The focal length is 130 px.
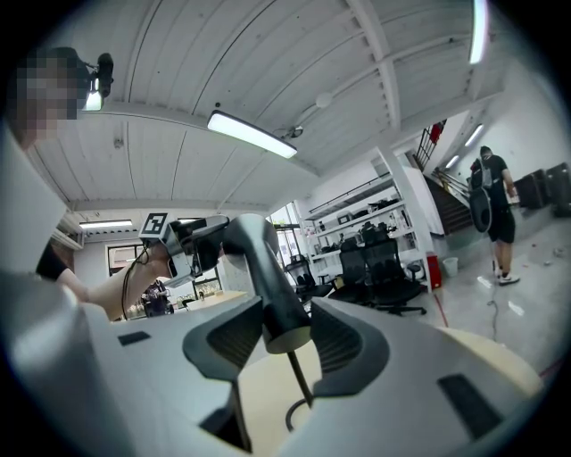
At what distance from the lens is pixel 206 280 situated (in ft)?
13.333

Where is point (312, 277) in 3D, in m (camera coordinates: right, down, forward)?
(0.463, 0.858, 2.464)

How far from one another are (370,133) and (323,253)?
2544mm

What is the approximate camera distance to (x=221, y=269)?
405.6 centimetres

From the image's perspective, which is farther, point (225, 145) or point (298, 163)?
point (298, 163)

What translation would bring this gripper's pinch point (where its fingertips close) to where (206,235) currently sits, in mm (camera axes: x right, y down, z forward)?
(-163, -47, 147)

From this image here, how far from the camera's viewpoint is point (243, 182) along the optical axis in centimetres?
261.5

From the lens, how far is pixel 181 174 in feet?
5.691

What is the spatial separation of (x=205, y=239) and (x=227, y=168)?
2.251 metres

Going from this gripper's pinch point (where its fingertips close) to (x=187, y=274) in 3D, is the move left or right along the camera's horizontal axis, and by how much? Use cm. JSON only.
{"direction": "left", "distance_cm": 18.4}

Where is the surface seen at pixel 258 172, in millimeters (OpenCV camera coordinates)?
(-585, -1156, 2446)

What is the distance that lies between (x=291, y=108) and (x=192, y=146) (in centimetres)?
137.2

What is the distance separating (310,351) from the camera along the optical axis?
1.622 ft

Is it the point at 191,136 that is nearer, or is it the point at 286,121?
the point at 191,136

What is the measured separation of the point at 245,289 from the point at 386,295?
4.132 m

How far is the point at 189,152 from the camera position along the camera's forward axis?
4.705 ft

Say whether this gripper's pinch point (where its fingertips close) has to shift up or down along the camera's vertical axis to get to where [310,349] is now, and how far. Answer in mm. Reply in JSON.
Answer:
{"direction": "down", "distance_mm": 497}

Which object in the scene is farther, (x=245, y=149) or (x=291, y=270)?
(x=291, y=270)

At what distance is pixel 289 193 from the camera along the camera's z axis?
3515 millimetres

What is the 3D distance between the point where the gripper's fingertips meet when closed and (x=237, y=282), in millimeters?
4678

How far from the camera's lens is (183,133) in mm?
1137

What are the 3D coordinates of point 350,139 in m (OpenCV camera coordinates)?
(1.155, -1.733, 2.091)

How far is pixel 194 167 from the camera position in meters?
1.731

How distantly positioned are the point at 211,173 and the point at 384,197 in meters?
6.738

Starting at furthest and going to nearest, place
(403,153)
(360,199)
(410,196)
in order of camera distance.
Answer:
(403,153) > (360,199) > (410,196)

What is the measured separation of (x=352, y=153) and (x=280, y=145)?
1726 mm

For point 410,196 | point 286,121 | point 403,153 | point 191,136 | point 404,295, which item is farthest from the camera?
point 403,153
